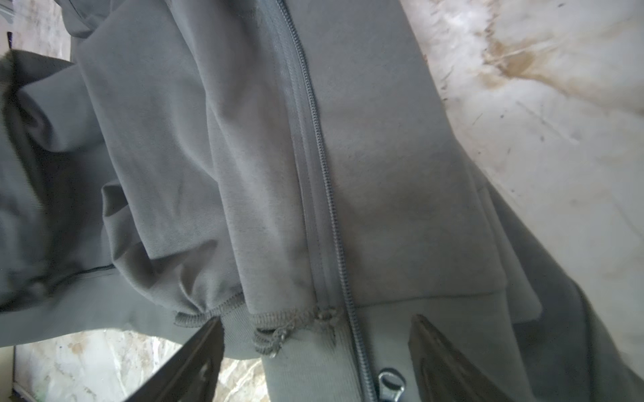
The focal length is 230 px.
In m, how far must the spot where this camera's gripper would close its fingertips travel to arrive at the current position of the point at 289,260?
0.037

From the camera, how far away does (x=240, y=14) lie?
0.471 feet

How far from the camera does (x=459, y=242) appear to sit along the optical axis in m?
0.107

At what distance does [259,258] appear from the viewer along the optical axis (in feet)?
0.410

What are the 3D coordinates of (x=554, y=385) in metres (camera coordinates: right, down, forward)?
(0.106, 0.077, 0.100)

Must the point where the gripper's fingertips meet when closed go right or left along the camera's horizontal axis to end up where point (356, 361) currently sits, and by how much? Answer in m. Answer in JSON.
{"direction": "right", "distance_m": 0.021}

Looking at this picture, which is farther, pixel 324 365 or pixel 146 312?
pixel 146 312

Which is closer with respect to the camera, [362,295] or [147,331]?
[362,295]

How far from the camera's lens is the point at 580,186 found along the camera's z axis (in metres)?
0.102

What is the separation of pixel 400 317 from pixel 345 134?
0.094m

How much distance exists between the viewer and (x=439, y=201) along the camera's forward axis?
0.367ft

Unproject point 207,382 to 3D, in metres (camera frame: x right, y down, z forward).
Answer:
(-0.039, 0.062, 0.081)

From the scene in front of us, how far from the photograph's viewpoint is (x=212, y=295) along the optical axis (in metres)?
0.150

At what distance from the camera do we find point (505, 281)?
0.100 m

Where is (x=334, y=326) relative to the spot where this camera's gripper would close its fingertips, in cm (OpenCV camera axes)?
(1.0, 1.2, 2.4)

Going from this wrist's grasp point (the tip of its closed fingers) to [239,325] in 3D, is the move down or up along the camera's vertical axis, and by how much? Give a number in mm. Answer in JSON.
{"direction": "down", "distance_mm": 28}

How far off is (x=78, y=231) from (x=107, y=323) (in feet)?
0.291

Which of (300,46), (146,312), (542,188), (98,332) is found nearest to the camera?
(542,188)

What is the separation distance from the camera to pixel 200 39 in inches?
5.10

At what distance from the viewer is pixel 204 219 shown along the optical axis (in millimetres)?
159

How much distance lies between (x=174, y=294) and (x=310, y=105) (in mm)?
145

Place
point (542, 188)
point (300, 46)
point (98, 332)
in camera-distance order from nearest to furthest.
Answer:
point (542, 188), point (300, 46), point (98, 332)

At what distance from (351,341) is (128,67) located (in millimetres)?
233

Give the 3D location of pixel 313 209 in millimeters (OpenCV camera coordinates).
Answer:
(-2, 5, 126)

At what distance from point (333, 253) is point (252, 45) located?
129 mm

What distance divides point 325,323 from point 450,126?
0.114 m

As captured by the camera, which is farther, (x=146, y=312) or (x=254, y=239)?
(x=146, y=312)
